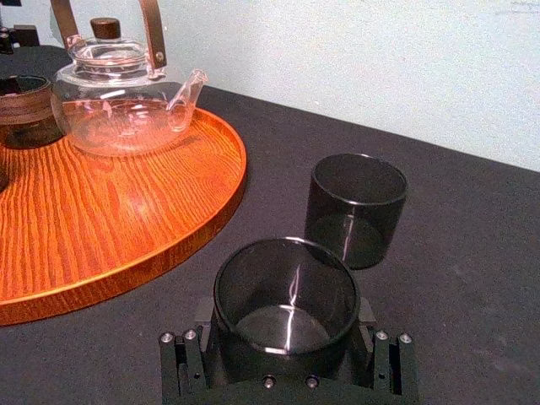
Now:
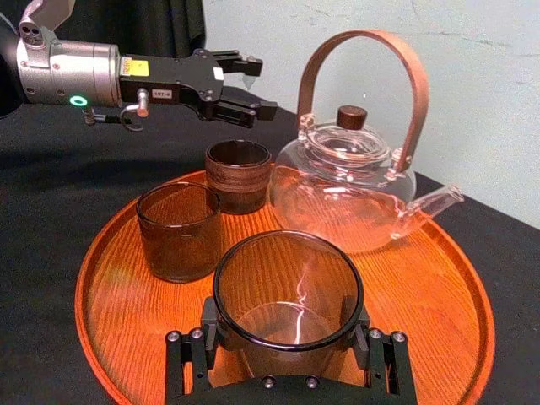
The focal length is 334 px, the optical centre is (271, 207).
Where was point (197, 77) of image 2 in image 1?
out of view
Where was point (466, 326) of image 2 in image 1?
[232, 182]
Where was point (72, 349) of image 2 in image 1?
out of view
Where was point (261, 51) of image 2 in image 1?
out of view
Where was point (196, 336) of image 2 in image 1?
on the gripper
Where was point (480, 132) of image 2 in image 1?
[257, 41]
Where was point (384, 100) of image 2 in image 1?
[182, 28]
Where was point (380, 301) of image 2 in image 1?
[164, 182]
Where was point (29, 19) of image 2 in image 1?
out of view
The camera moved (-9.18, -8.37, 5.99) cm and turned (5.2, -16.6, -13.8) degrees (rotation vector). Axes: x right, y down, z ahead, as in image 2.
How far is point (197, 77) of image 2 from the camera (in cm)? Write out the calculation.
Same point in image 1: out of view, so can't triangulate
Depth ≈ 33.4 cm
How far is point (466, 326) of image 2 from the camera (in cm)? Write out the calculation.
Same point in image 1: (232, 182)
Lens distortion: small
Without the rotation = (232, 182) rotated by (-5.2, 16.6, 13.8) degrees = (332, 215)
Shift in x = 332 − 466 = -134 px
Pixels from centre = 332 − 271 = 61 px
Depth = (focal length × move right − pixels from centre × move ahead) ÷ shift = (334 × (-9.18) − 61 × 5.99) ÷ (-134) = (-3066.12 − 365.39) ÷ (-134) = -3431.51 ÷ (-134) = 25.6 cm
